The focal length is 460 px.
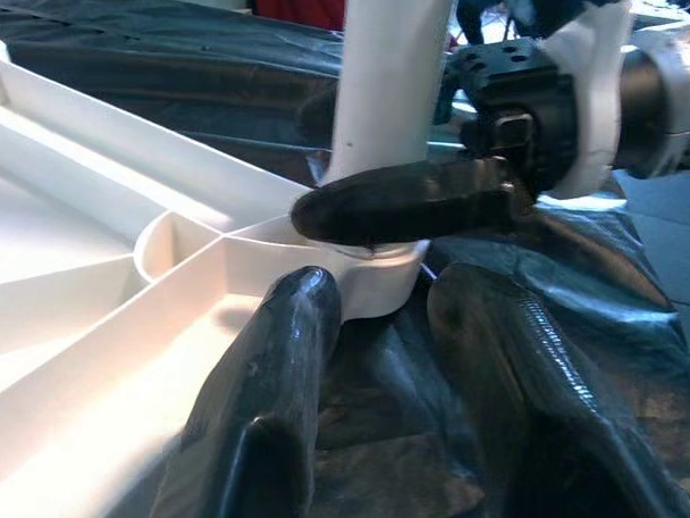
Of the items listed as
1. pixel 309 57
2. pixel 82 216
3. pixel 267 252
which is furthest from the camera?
pixel 309 57

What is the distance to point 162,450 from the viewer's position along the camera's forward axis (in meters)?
0.140

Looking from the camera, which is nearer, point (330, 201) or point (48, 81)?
point (330, 201)

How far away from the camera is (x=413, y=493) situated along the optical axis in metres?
0.144

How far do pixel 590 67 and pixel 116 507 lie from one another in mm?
199

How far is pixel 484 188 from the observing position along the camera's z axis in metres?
0.146

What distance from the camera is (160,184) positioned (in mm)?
249

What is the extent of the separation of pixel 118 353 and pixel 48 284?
41 mm

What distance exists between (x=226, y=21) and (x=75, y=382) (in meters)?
0.480

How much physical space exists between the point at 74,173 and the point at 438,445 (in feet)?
0.706

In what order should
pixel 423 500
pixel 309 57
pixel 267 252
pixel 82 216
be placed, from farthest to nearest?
pixel 309 57 → pixel 82 216 → pixel 267 252 → pixel 423 500

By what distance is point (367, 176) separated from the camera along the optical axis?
155 mm

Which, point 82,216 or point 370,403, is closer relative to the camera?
point 370,403

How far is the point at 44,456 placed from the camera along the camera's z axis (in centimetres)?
13.2

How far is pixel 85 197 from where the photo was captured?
231mm

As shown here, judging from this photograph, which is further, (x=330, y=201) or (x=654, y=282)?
(x=654, y=282)

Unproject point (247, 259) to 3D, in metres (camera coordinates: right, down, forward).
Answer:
(-0.040, 0.000, 0.186)

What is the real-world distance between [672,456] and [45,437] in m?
0.216

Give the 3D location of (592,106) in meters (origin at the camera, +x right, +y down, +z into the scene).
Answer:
(0.083, -0.051, 0.147)

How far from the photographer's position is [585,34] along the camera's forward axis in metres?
0.146

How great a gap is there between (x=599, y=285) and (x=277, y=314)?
220mm

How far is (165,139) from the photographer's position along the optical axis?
235mm

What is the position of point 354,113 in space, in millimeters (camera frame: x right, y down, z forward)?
(4, -55, 166)
